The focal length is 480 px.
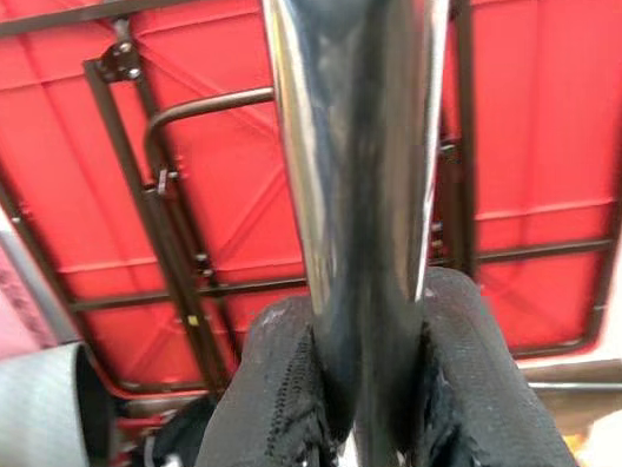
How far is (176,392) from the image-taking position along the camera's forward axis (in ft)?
2.882

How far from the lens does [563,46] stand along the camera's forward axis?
0.548 m

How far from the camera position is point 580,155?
62.6 centimetres

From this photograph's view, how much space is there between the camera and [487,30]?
1.769 ft

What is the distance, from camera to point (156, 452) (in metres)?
0.931

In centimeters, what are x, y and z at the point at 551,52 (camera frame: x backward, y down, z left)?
(-55.1, -21.2, -28.2)

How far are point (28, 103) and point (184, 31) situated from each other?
0.764ft

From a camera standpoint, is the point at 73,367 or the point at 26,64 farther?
the point at 73,367

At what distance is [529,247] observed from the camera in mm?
709

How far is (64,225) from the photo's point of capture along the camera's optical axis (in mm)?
716

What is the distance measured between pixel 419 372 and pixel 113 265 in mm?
753

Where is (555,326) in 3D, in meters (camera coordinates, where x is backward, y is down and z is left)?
(-0.791, 0.151, -0.401)

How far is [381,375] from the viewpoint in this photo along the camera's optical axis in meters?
0.071

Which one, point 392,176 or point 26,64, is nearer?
point 392,176

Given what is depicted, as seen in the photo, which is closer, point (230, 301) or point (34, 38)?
point (34, 38)

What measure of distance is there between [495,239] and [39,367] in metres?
0.720

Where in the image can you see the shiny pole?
(358, 114)

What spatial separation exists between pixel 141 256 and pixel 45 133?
220 mm
